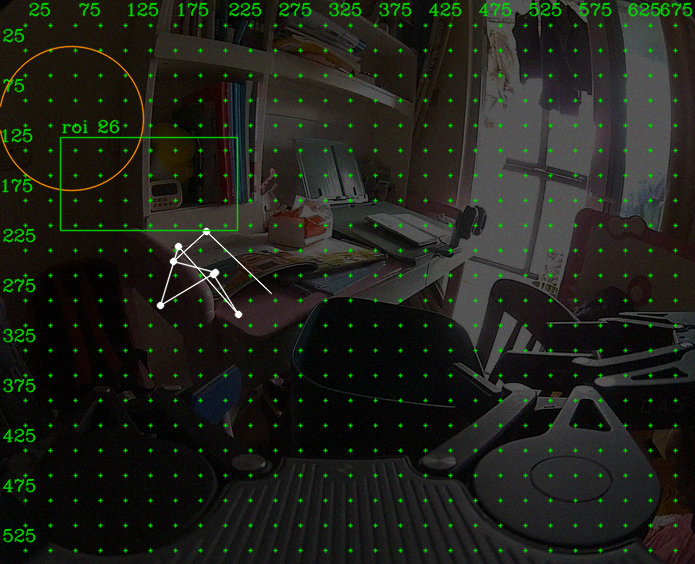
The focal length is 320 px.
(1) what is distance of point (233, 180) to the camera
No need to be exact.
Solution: Approx. 67 cm
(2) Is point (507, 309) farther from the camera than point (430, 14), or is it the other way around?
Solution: Point (430, 14)
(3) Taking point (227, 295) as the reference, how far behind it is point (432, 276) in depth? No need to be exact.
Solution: Approx. 44 cm
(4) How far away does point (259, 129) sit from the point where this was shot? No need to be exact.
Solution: Approx. 68 cm
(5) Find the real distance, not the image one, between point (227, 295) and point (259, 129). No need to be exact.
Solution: Approx. 46 cm
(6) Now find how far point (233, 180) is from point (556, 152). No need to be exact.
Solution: Approx. 275 cm
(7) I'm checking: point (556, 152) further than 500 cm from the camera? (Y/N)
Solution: N
